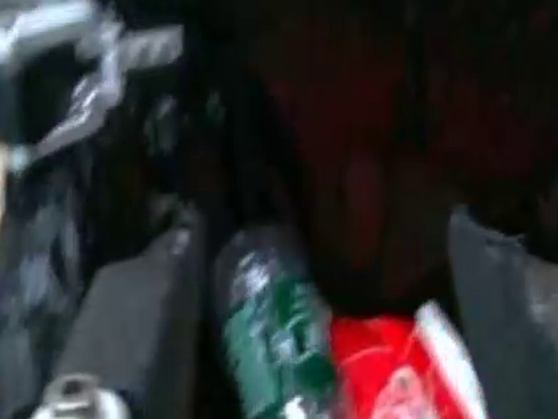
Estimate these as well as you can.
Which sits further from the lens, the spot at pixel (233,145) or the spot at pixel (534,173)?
spot at pixel (233,145)
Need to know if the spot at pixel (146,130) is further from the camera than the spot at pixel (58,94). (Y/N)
Y
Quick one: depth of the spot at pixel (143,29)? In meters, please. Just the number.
0.295
